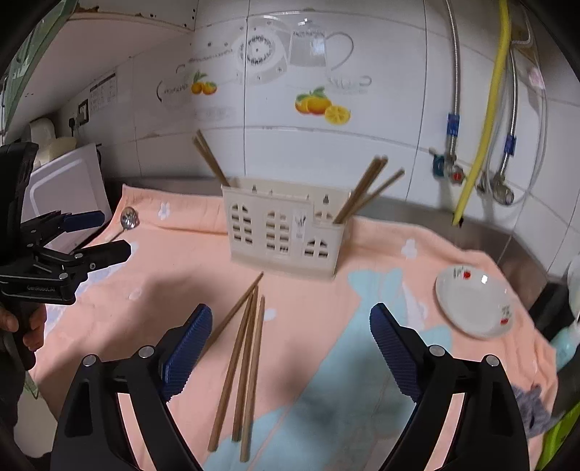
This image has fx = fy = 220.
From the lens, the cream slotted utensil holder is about 33.3 centimeters away.
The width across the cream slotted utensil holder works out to 18.6 centimeters.
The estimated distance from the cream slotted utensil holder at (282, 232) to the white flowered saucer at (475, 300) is 38.4 centimeters.
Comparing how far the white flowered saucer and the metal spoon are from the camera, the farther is the metal spoon.
